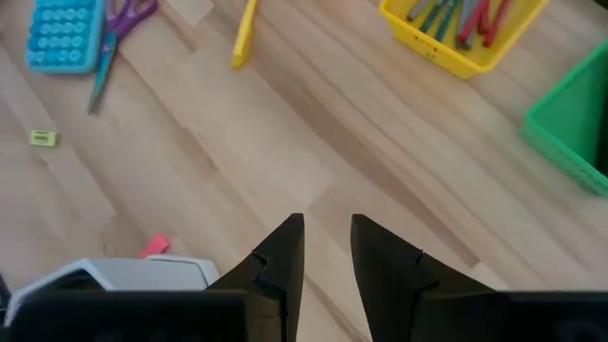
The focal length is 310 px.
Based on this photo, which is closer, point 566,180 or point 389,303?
point 389,303

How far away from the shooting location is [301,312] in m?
0.318

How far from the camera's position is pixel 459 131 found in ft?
1.004

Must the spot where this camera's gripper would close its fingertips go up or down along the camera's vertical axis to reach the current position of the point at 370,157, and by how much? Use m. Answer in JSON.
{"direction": "up", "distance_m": 0.034}

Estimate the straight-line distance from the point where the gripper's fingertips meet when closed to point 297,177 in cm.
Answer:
23.0

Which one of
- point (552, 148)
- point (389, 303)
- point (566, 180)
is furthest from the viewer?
point (566, 180)

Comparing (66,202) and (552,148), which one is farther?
(66,202)

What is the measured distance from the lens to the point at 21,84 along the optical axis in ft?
1.485

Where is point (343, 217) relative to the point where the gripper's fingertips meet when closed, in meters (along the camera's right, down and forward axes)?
(0.033, 0.028, 0.212)

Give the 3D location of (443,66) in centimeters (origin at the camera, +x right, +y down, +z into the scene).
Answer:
(14.4, -10.7, 31.1)

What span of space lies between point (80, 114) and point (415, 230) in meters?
0.453

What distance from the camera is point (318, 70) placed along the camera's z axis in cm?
34.8

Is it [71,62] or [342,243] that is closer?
[342,243]

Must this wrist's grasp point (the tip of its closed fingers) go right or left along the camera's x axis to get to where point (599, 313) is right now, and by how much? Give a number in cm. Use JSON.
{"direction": "right", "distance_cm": 2.4}

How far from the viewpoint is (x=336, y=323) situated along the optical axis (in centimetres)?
30.9

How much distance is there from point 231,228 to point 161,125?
161mm

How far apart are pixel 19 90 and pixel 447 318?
2.011 feet

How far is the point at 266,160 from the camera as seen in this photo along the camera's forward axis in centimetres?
34.9

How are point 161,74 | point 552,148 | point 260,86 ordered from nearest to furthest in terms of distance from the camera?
point 552,148, point 260,86, point 161,74

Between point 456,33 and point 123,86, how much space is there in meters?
0.407

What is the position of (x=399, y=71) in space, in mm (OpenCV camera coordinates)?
(104, -107, 327)

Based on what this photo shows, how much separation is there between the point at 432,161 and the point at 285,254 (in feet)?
0.893

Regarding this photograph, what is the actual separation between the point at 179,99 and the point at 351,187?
241 millimetres

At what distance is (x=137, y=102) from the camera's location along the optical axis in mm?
401

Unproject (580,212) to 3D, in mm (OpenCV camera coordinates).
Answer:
(251, 36, 274)

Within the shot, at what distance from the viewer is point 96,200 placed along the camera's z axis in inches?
15.63

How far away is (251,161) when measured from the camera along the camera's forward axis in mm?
353
